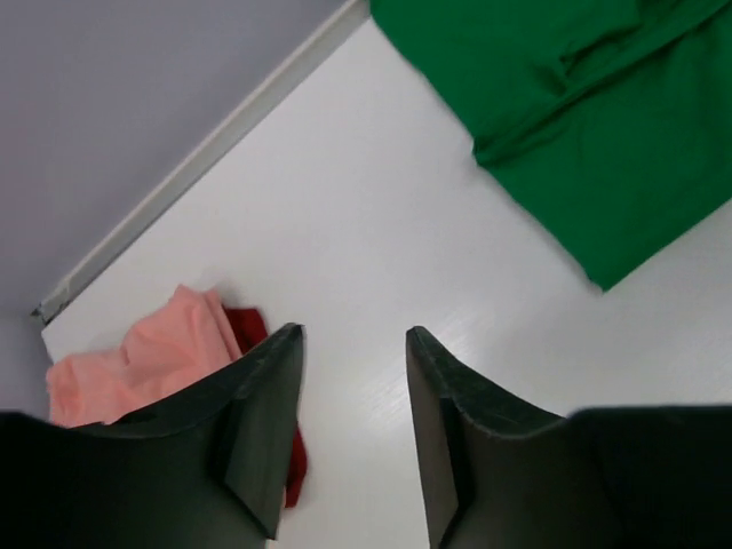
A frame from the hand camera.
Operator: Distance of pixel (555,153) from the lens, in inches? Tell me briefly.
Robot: Pixel (555,153) appears at a camera distance of 15.1 in.
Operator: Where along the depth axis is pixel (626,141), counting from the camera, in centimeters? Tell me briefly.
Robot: Pixel (626,141) is at a depth of 36.6 cm.
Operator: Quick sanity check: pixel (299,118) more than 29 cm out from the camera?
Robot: yes
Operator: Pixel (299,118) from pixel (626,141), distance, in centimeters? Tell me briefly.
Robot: The vector from pixel (299,118) to pixel (626,141) has a length of 31.6 cm.
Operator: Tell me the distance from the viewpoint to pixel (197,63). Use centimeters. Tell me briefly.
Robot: Pixel (197,63) has a depth from the camera of 44.0 cm.
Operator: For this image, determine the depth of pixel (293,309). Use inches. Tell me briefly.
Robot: Seen from the camera, pixel (293,309) lies at a depth of 18.2 in.
